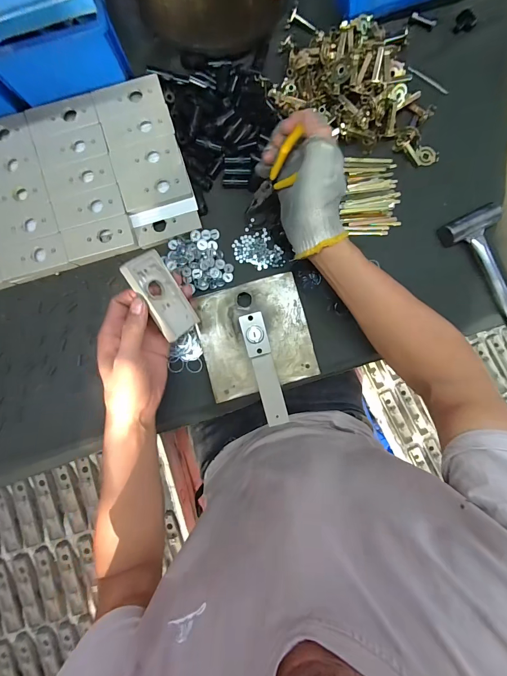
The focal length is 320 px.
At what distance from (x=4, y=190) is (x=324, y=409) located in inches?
23.55

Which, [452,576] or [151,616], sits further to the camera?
[151,616]

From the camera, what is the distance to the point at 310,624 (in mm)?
211

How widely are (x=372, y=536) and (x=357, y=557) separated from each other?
0.086ft

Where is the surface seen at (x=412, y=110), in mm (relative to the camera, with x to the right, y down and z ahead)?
(227, -327, 455)

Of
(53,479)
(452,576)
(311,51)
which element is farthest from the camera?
(53,479)

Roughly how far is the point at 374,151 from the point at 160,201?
1.030 ft

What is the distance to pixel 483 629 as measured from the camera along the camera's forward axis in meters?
0.185

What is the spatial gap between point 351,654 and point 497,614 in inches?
3.55

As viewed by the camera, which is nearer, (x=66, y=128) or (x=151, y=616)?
(x=151, y=616)

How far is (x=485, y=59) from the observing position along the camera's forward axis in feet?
1.480

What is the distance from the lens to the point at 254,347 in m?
0.395

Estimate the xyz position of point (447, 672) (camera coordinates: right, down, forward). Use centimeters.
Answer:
(10.5, 18.1, 17.1)

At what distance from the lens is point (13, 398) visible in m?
0.458

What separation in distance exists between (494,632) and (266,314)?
0.348m

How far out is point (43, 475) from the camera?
67.0cm

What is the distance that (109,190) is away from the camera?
1.425 ft

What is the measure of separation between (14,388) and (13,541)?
45.8 cm

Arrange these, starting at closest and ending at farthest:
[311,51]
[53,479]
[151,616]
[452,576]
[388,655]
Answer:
[388,655], [452,576], [151,616], [311,51], [53,479]

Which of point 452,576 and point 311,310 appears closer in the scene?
point 452,576

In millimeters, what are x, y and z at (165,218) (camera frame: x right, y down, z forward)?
(-124, -169, 447)

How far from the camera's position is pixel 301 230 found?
0.353 meters

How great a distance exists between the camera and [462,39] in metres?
0.456
